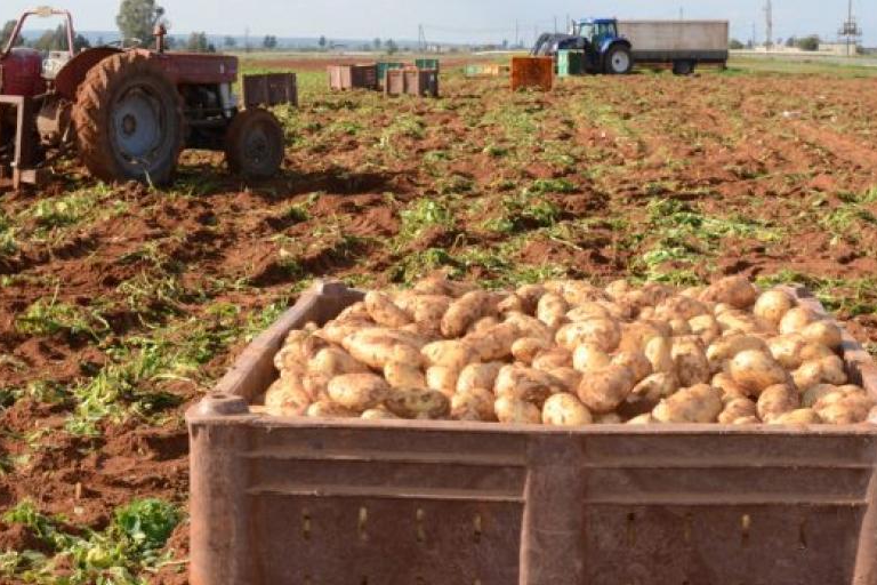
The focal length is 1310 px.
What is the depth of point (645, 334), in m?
3.672
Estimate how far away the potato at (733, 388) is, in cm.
347.8
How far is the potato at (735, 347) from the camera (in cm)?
366.2
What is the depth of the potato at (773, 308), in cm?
418.4
